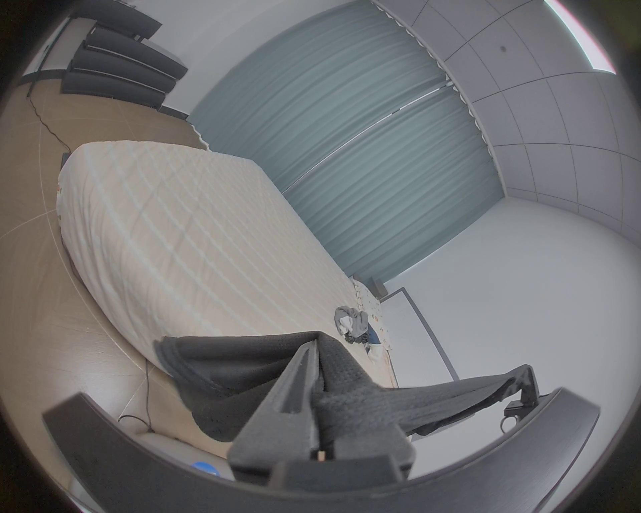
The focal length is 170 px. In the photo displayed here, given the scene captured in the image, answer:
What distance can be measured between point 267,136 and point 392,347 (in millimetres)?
2464

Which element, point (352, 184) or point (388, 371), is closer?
point (388, 371)

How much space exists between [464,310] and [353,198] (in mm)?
1551

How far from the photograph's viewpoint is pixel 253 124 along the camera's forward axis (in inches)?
61.67

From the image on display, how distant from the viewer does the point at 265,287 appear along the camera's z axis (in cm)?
60.6

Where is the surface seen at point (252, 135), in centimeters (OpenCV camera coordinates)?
(-75.0, -134.5, 161.6)

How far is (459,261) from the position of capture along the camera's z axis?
5.252 ft

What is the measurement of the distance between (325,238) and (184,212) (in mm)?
1679

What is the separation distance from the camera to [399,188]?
1.774 metres

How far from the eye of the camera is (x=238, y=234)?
0.643 metres

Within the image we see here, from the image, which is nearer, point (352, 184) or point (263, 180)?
point (263, 180)

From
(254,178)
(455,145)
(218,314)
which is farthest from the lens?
(455,145)

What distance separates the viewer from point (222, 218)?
1.963 feet

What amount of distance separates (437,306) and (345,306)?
1.026 meters

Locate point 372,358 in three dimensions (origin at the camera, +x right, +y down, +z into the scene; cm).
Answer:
(34.4, 67.2, 101.1)

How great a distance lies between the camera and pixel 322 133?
1.591 meters

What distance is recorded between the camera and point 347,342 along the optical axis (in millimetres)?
888

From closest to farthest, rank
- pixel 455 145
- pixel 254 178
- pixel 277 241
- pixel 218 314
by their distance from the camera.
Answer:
pixel 218 314
pixel 277 241
pixel 254 178
pixel 455 145

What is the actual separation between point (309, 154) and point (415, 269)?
1.864 metres

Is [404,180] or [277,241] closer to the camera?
[277,241]

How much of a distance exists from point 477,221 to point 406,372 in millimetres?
2090

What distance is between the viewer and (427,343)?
118.1 cm

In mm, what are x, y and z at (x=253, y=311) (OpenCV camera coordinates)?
(-200, 166, 490)
